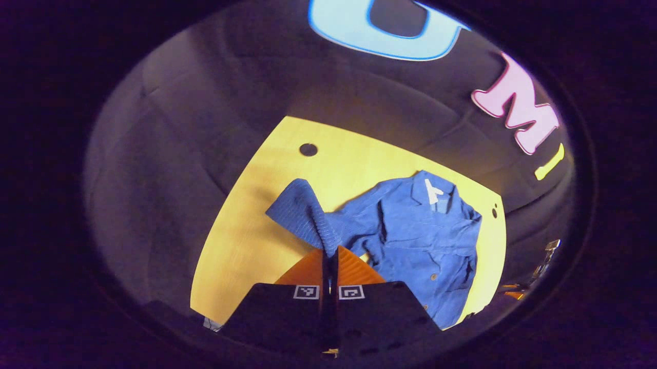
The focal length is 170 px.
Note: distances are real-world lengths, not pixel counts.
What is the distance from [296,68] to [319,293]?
42.4 cm

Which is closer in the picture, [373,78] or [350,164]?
[373,78]

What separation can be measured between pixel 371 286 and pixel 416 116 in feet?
1.411

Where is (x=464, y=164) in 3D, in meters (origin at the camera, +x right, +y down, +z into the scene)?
(0.510, -0.103, 0.451)

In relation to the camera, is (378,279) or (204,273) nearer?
(378,279)

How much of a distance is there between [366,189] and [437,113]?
30.5 centimetres

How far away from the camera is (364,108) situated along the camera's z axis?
36.9 centimetres

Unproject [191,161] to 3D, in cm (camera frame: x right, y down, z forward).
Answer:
(-47.1, -10.9, 41.2)

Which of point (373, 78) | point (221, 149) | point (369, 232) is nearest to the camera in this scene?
point (373, 78)

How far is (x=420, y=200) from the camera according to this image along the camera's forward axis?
1.431 feet

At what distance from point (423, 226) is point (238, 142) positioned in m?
0.710

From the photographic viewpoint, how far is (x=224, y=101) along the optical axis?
1.199ft

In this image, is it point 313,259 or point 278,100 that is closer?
point 313,259

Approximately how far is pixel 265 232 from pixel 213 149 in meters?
0.402

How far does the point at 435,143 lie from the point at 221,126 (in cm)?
70.1

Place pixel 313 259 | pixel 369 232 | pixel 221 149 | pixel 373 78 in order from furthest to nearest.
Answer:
pixel 221 149, pixel 369 232, pixel 373 78, pixel 313 259

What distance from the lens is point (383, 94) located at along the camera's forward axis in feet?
0.996

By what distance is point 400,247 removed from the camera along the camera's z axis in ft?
1.164

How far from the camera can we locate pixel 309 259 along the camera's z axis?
0.118 meters

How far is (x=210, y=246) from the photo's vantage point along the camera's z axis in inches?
12.06

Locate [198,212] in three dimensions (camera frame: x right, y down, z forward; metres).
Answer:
(-0.534, 0.109, 0.516)

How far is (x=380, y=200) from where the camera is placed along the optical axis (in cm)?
41.0

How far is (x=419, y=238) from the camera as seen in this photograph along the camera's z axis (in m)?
0.374
